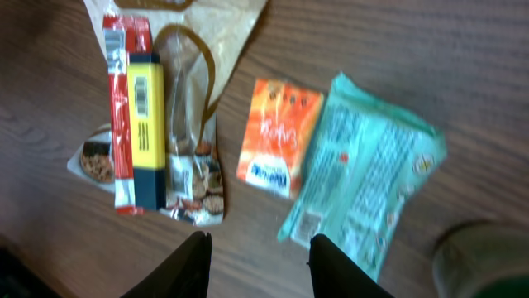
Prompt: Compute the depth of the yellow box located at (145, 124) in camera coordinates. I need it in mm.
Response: 194 millimetres

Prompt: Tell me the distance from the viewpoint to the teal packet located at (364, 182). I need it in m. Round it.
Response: 0.17 metres

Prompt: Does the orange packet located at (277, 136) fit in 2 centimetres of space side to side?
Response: no

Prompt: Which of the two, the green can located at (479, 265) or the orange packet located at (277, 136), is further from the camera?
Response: the orange packet

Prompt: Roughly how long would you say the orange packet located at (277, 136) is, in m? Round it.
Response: 0.08 metres

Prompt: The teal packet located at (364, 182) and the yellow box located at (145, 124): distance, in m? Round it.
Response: 0.16 metres

